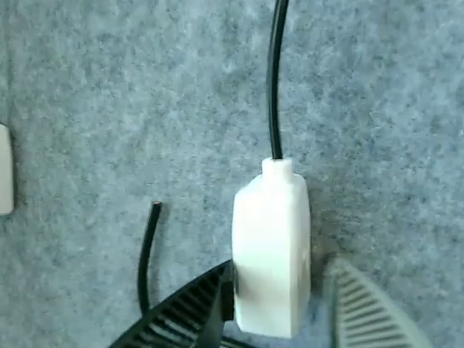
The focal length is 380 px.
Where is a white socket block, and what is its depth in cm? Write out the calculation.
Location: (272, 250)
Opposite edges: (271, 158), (271, 336)
Span in the image = 336 − 158 = 178 px
Physical span ≈ 5.7 cm
Depth = focal length × physical span ÷ span in the image = 380 × 5.7 ÷ 178 = 12.2 cm
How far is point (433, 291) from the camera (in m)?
0.131
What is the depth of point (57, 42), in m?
0.189
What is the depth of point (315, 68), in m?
0.134
